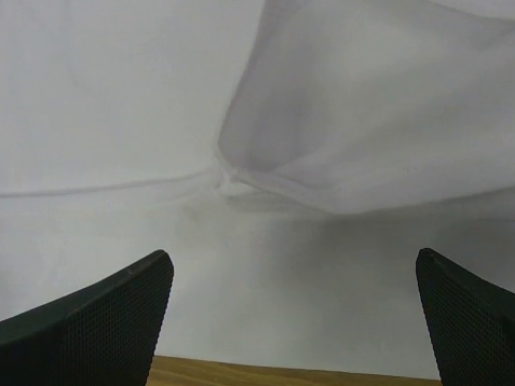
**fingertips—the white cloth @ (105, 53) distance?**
About 143 mm.

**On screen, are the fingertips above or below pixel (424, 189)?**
Below.

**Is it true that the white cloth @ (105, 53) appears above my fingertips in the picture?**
Yes.

